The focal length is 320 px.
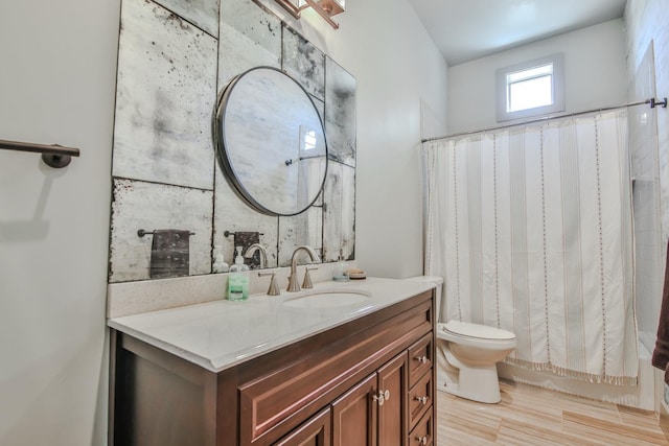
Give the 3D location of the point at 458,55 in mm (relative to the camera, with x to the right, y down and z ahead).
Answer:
(1258, -1699, 3262)

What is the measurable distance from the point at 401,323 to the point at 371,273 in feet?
2.43

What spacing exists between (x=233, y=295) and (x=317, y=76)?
114 cm

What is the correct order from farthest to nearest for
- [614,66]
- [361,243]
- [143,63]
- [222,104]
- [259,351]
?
[614,66], [361,243], [222,104], [143,63], [259,351]

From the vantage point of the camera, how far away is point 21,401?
734 millimetres

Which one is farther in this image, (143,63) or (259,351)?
(143,63)

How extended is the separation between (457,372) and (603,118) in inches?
76.9

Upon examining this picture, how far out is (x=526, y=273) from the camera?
228 cm

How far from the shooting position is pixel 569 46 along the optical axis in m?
2.88

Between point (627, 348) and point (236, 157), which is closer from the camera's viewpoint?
point (236, 157)

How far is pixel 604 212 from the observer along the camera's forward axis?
2039 mm

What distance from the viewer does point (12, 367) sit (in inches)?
28.4

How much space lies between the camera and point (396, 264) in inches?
87.6

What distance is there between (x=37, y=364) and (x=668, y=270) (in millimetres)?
2016

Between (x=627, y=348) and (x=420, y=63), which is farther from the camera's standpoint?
(x=420, y=63)

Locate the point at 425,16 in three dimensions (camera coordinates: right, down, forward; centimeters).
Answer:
(76, -173, 268)

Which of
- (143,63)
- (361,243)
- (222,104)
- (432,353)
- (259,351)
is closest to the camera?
(259,351)

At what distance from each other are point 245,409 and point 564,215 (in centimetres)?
234

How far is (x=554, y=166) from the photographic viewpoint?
7.27 feet

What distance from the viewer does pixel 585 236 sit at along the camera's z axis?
209 cm

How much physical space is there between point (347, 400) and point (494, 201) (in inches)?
78.3

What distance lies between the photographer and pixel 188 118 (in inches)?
42.4

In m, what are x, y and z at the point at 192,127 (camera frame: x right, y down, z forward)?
(-0.48, -0.32, 1.09)
